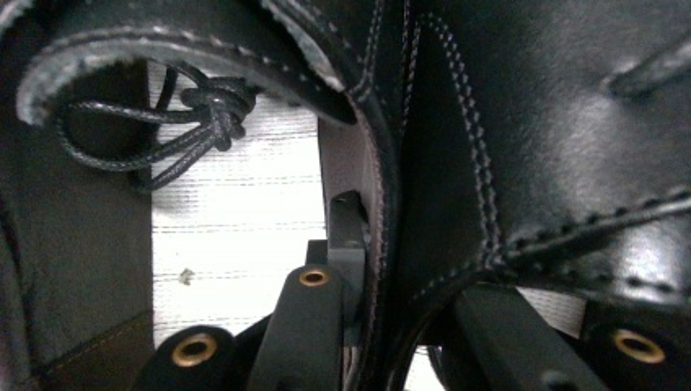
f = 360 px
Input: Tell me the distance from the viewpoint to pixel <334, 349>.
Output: 55 mm.
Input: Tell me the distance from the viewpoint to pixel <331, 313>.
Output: 64 mm.
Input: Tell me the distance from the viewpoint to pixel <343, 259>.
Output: 82 mm.
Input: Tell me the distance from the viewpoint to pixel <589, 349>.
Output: 58 mm.
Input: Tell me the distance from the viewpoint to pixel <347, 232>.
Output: 88 mm.
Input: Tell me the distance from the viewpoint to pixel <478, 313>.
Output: 63 mm.
